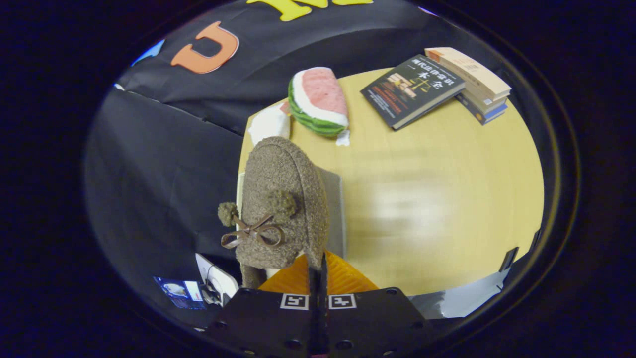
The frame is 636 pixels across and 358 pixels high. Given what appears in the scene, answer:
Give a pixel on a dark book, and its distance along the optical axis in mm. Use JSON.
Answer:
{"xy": [412, 89], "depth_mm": 284}

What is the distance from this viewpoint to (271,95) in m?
0.661

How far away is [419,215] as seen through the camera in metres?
0.305

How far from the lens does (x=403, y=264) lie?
0.294 metres

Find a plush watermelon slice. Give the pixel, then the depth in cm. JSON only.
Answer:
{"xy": [321, 102], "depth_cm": 35.2}

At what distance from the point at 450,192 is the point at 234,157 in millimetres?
1142

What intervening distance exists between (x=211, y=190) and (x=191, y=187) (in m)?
0.147

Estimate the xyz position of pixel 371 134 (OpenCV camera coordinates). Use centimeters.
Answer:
(13.1, -14.4, 39.7)

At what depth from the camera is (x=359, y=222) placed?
36.7 cm

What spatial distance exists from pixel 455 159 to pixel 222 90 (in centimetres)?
97.9

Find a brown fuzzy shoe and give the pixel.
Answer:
[283,194]

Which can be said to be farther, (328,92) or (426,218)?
(328,92)

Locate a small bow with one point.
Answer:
(253, 231)

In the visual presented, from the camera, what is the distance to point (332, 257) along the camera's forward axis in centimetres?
12.9

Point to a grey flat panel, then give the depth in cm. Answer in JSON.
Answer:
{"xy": [335, 208], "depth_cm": 35.2}

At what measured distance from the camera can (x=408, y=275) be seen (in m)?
0.278

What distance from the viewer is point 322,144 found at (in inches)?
18.18

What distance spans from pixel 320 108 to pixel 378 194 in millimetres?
277

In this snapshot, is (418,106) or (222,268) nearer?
(418,106)

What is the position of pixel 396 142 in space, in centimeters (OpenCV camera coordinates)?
(18.5, -11.4, 36.2)

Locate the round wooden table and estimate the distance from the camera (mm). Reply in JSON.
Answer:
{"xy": [447, 199], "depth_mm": 277}

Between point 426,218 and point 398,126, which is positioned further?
point 398,126

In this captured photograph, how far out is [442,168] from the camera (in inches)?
11.57
